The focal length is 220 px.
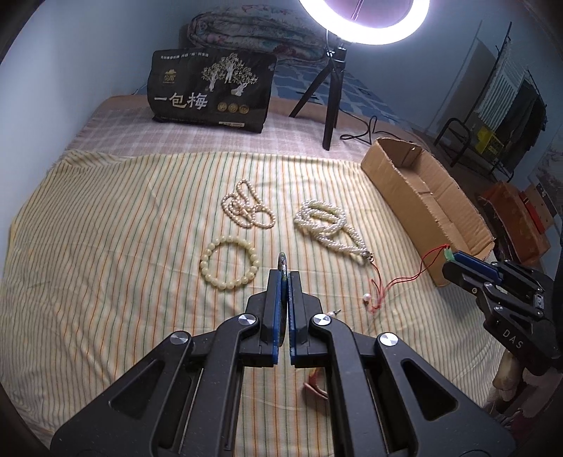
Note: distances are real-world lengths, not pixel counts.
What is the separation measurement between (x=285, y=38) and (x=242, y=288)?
1097 mm

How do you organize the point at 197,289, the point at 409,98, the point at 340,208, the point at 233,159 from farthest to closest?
the point at 409,98, the point at 233,159, the point at 340,208, the point at 197,289

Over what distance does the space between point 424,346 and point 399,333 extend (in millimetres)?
47

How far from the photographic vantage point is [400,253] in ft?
0.864

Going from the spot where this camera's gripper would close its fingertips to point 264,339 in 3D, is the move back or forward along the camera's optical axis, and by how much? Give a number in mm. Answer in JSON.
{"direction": "back", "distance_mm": 64}

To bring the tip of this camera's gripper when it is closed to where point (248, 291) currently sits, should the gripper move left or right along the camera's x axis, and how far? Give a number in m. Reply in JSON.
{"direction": "left", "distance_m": 0.033}

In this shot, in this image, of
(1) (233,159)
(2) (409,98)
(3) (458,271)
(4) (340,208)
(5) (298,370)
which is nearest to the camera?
(3) (458,271)

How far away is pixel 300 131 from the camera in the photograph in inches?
15.93

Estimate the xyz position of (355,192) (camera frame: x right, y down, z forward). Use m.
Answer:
(0.112, -0.045, 0.318)

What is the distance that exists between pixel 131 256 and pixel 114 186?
0.116 metres

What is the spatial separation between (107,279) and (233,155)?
9.38 inches

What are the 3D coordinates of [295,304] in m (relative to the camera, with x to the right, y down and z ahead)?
(0.005, 0.034, 0.084)

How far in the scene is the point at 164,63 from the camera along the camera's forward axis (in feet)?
0.873

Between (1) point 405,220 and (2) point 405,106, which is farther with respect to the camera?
(2) point 405,106

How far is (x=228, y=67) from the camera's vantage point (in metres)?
0.286

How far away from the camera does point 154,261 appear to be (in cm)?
19.0

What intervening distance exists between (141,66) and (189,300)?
2.502 ft

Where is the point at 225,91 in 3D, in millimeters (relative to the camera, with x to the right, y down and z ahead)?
(-96, -221, 310)

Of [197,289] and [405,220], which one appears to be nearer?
[197,289]

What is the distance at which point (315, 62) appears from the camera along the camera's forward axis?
0.897 m

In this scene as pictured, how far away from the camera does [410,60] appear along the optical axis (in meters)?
1.173

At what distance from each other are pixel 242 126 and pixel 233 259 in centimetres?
25.4

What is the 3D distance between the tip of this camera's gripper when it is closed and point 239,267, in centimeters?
9.4

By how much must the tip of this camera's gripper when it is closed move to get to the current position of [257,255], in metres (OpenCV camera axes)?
(-0.026, 0.000, 0.094)

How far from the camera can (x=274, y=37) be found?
0.754m

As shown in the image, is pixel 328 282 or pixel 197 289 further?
pixel 328 282

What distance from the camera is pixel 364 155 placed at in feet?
1.326
